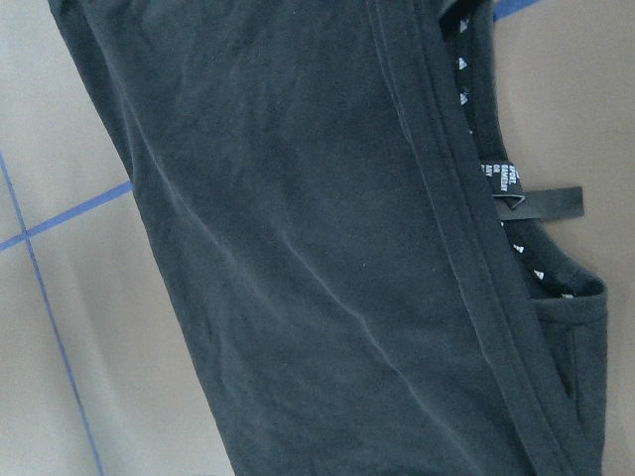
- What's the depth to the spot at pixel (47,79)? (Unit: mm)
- around 500 millimeters
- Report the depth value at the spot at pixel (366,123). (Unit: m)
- around 0.318 meters
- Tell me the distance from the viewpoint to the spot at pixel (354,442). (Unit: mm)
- around 368 millimeters
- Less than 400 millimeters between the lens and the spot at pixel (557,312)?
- yes
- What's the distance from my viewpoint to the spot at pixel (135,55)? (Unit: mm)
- around 418 millimeters
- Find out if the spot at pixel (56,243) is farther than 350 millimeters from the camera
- yes
